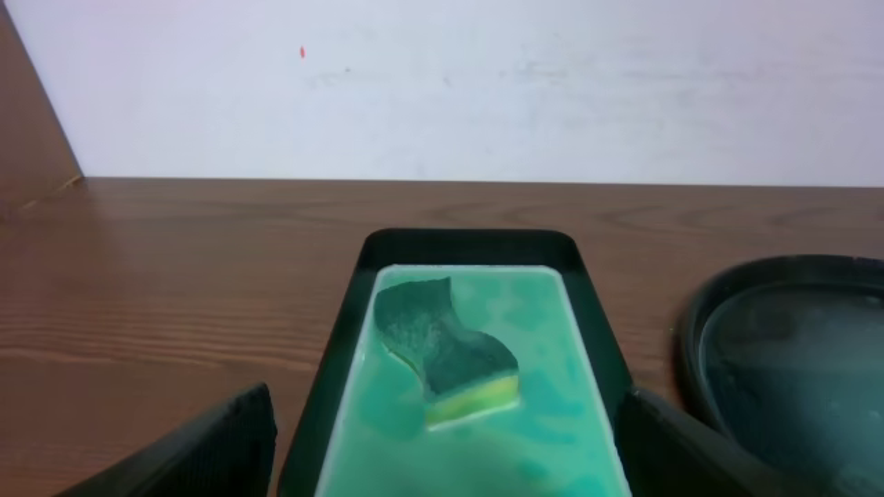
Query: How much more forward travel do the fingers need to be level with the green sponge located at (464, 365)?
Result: Approx. 14.9 centimeters.
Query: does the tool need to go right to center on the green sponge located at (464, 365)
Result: Yes.
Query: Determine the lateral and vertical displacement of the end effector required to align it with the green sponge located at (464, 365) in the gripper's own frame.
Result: 1.2 centimeters right / 11.6 centimeters down.
